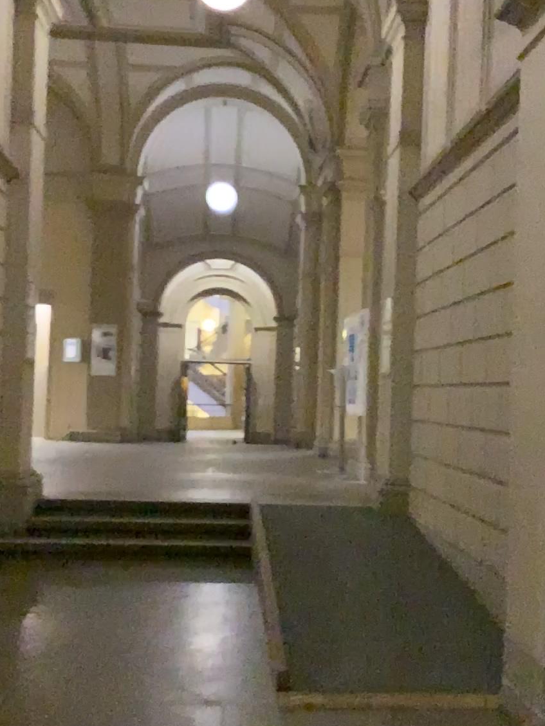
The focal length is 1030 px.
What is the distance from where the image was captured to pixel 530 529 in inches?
159

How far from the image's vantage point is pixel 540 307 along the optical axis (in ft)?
13.4

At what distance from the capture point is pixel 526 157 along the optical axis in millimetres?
4224

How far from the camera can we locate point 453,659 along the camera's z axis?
16.2 feet

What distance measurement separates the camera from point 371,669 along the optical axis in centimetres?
477
